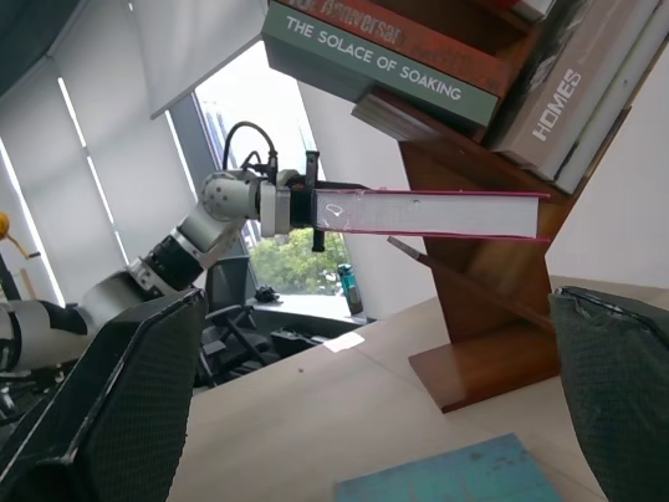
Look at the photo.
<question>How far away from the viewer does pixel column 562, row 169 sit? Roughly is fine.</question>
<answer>19 inches</answer>
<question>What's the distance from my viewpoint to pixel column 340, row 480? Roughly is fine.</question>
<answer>18 inches</answer>
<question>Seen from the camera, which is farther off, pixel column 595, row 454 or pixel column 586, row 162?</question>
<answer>pixel column 586, row 162</answer>
